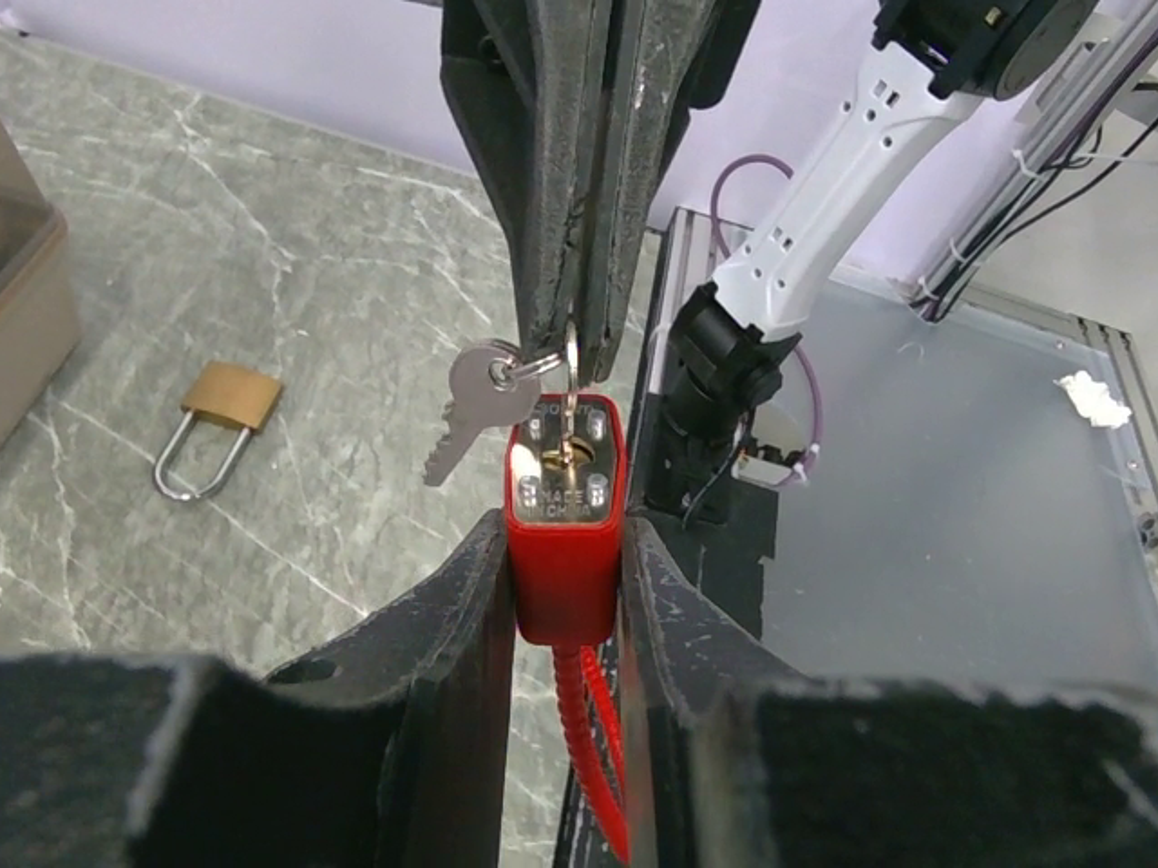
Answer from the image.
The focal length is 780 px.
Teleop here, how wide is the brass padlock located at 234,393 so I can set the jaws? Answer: 5.3 cm
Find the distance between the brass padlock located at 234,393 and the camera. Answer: 57.3 cm
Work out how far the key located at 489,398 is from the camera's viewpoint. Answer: 12.5 cm
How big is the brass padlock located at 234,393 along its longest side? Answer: 10.9 cm
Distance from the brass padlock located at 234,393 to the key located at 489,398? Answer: 51.7 cm
